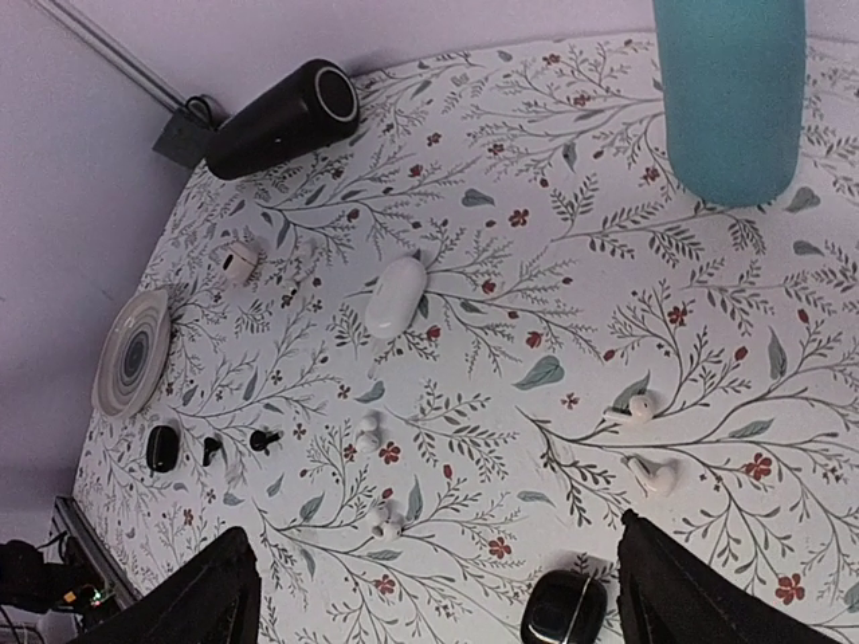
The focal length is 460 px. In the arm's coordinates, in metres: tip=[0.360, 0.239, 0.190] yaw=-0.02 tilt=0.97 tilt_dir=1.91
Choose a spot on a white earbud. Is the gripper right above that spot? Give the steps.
White earbud: at (642, 409)
Where the gripper would land: (582, 524)
Offset right in the image ≈ 0.044 m
Offset up in the image ≈ 0.061 m
Image right, in the arm's axes = (cos(yaw), sin(yaw)) = (cos(-0.02), sin(-0.02)) = (1.000, -0.020)
Image up, in the arm's axes = (-sin(yaw), cos(yaw)) = (0.020, 1.000)
Move = offset right × image right + offset up × image up = 0.044 × (1.000, -0.020) + 0.061 × (0.020, 1.000) = (0.045, 0.060) m
Target = tip + move = (0.360, 0.239) + (0.045, 0.060) = (0.405, 0.299) m
Distance to move = √(0.045² + 0.060²) = 0.075 m
Lined up (within 0.02 m)? 0.075 ≥ 0.02, so no
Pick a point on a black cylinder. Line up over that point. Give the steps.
Black cylinder: at (309, 113)
Where the gripper would land: (582, 524)
Offset right in the image ≈ -0.196 m
Offset up in the image ≈ 0.387 m
Image right, in the arm's axes = (cos(yaw), sin(yaw)) = (cos(-0.02), sin(-0.02)) = (1.000, -0.020)
Image up, in the arm's axes = (-sin(yaw), cos(yaw)) = (0.020, 1.000)
Move = offset right × image right + offset up × image up = -0.196 × (1.000, -0.020) + 0.387 × (0.020, 1.000) = (-0.188, 0.391) m
Target = tip + move = (0.360, 0.239) + (-0.188, 0.391) = (0.172, 0.630) m
Distance to move = √((-0.188)² + 0.391²) = 0.434 m
Lined up before moving (within 0.02 m)? 0.434 ≥ 0.02, so no
